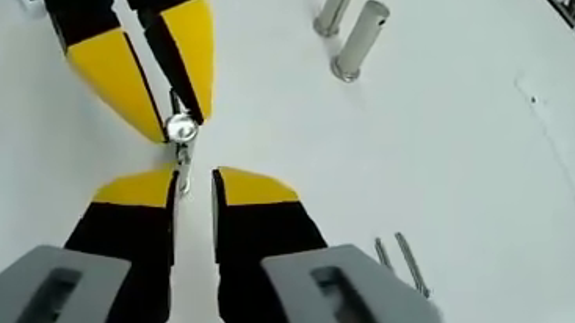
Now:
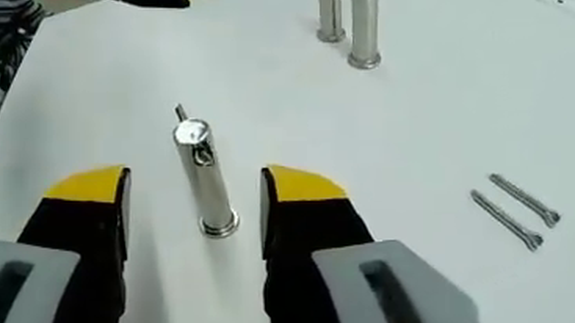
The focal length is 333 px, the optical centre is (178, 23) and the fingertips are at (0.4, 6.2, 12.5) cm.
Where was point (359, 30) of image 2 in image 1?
[353, 44]
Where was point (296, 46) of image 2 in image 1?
[292, 29]
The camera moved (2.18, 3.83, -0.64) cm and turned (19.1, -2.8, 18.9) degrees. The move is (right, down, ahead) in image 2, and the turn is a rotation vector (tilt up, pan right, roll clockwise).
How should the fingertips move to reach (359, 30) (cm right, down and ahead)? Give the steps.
Match in image 1: (353, 44)
Lens distortion: large, but it has little effect on this depth
Without the rotation = (353, 44) rotated by (-19.1, 2.8, -18.9) degrees = (400, 94)
Shift in y = 94 - 30 = 64 px
Pixels from centre = 94 - 23 = 71 px
Depth = (focal length * move down - pixels from centre * move ahead) / shift = (333 * 3.83 - 71 * (-0.64)) / 64 = (1275.39 - (-45.44)) / 64 = 1320.83 / 64 = 20.6 cm
Right of the camera ~ 12.5 cm
Down from the camera ~ 0.5 cm
Offset = (right, down, depth) - fingertips = (12.5, 0.5, 20.6) - (0.4, 6.2, 12.5) = (12.1, -5.7, 8.1) cm
Between the fingers? no
